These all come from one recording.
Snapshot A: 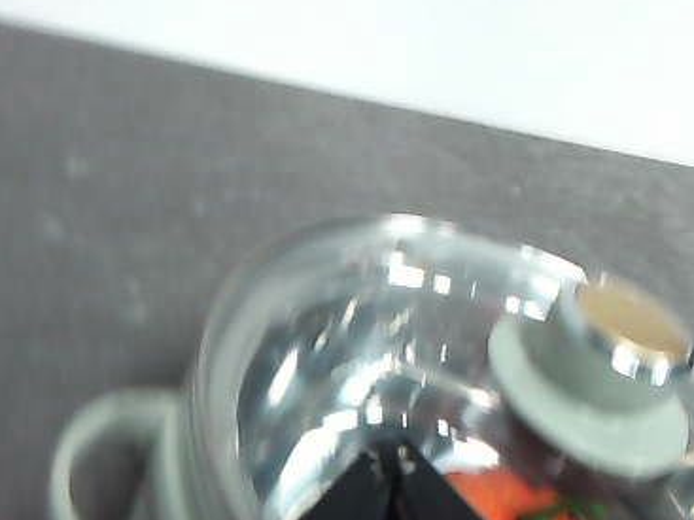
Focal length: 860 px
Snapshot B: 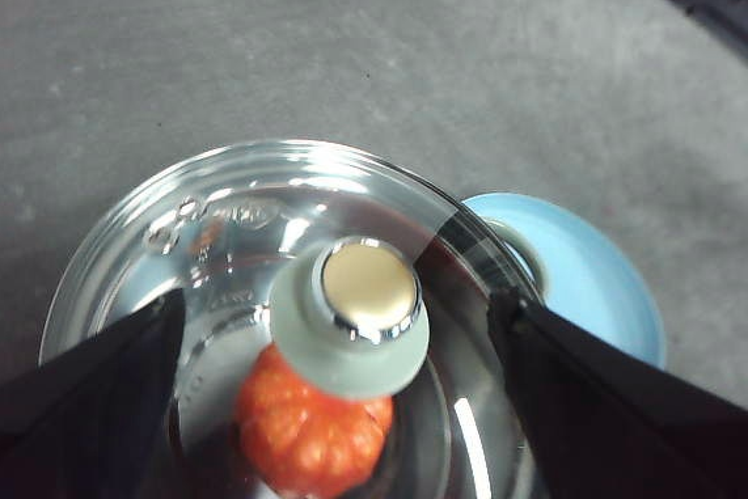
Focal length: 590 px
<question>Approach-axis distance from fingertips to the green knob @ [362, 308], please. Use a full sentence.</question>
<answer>To be level with the green knob @ [362, 308], the gripper must still advance 8.2cm.</answer>
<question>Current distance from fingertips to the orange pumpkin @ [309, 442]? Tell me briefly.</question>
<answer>The orange pumpkin @ [309, 442] sits 15.6cm from the gripper's fingertips.</answer>
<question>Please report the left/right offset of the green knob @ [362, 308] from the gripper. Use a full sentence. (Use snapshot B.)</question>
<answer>With respect to the gripper tips, the lateral displacement of the green knob @ [362, 308] is 0.9cm right.</answer>
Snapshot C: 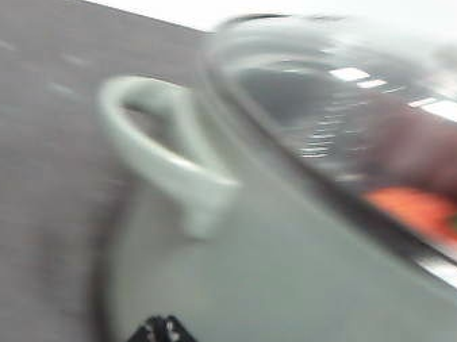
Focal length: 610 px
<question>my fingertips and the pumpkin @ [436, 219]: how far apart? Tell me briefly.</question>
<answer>The pumpkin @ [436, 219] lies roughly 19.3cm from the fingertips.</answer>
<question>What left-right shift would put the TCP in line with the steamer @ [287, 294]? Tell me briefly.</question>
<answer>Measured left/right from the fingertips, the steamer @ [287, 294] sits 3.9cm right.</answer>
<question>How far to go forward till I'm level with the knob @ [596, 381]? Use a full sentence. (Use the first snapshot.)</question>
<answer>Along where the gripper points, the separation between its tips and the knob @ [596, 381] is 11.4cm.</answer>
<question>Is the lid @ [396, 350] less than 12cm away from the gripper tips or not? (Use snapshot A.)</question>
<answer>Nope</answer>
